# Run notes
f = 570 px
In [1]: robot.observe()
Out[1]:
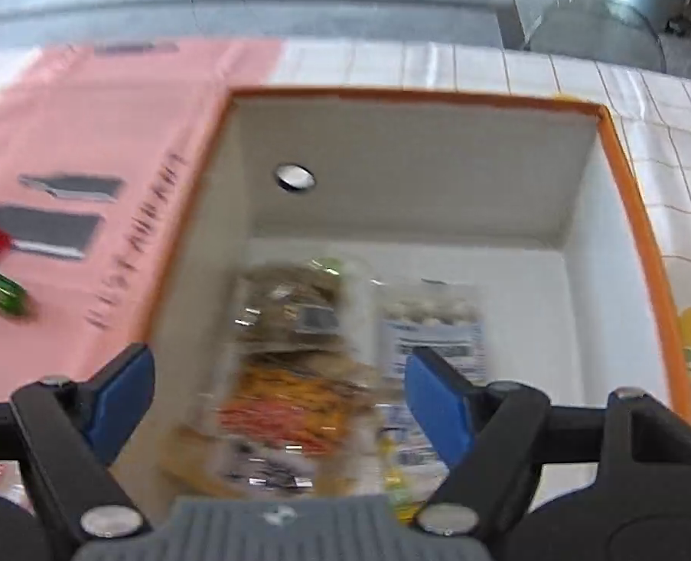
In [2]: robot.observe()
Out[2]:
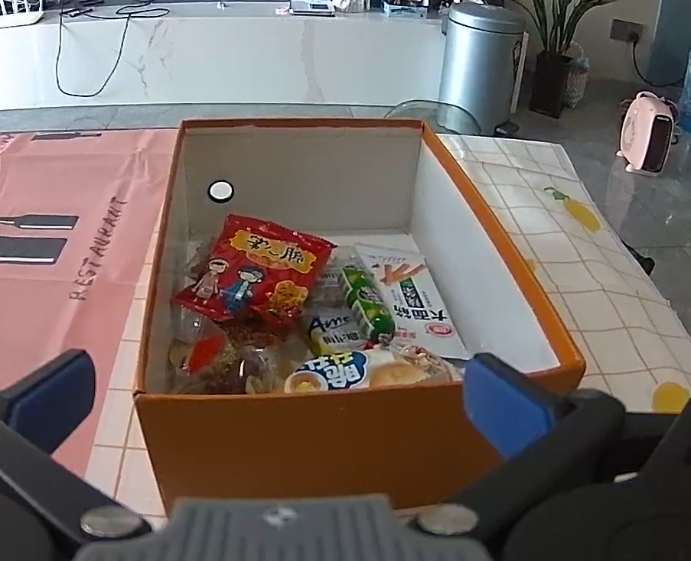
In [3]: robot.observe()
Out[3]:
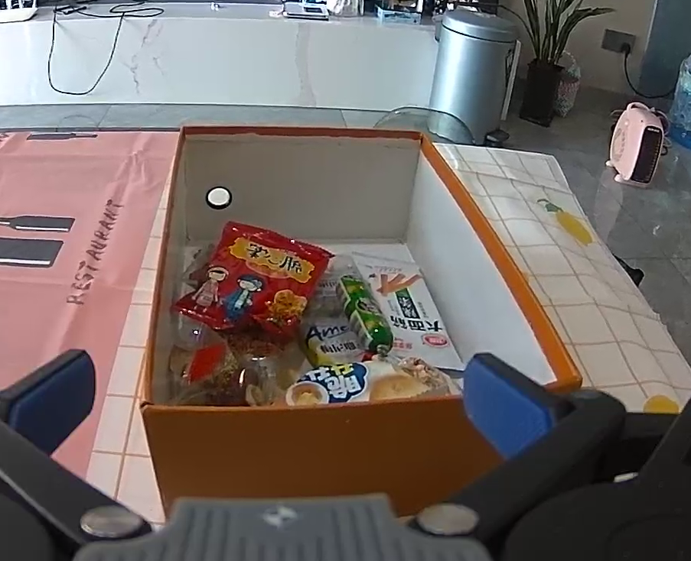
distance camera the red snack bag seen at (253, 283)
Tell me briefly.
Roughly 402 millimetres from the viewpoint.
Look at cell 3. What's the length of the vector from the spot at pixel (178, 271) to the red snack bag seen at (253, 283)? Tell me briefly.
Roughly 69 millimetres.
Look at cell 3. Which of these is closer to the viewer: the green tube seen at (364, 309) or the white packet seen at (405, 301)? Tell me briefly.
The green tube.
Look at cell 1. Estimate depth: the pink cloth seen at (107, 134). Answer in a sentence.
I'd say 459 millimetres.
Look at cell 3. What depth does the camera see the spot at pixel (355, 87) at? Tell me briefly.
About 1910 millimetres from the camera.
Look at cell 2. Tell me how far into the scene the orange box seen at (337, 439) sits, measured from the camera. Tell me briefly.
Close to 267 millimetres.
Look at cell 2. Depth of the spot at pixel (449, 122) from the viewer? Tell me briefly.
Depth: 1848 millimetres.
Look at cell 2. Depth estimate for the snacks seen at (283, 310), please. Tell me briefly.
Depth: 387 millimetres.
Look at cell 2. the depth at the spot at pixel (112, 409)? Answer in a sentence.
That's 363 millimetres.
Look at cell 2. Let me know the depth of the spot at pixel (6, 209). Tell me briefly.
536 millimetres or so.
